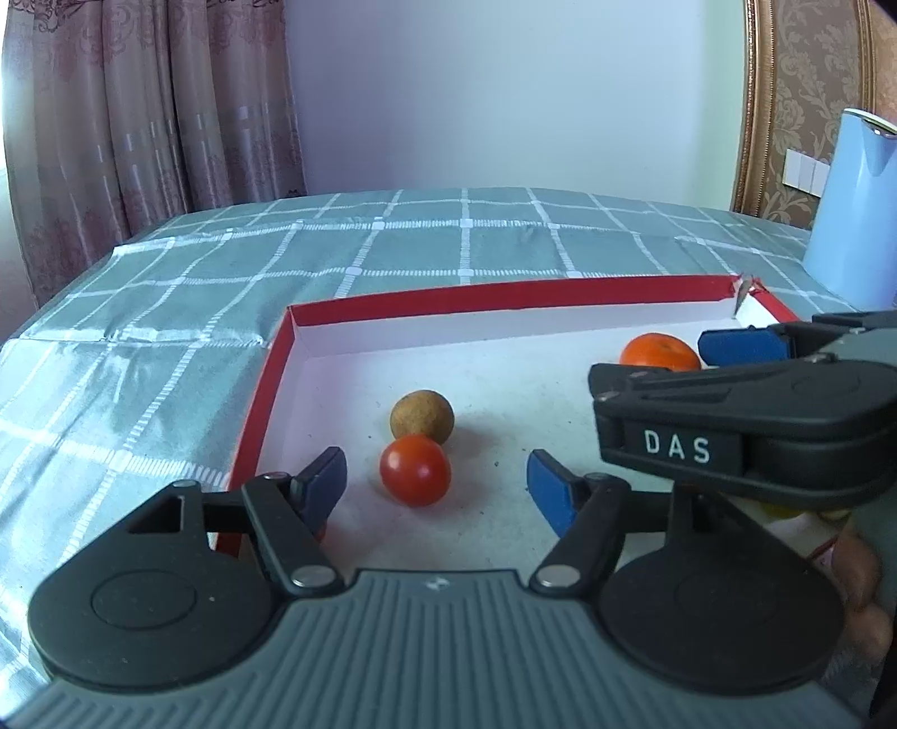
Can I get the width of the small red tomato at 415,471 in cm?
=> about 2.8 cm
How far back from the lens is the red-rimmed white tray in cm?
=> about 23.7 cm
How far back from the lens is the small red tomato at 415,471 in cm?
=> about 14.9 cm
